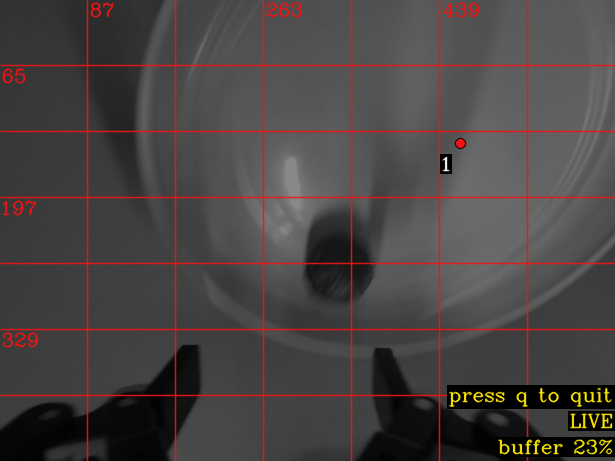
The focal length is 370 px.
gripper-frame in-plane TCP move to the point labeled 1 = Right 2.9 inches and up 4.0 inches
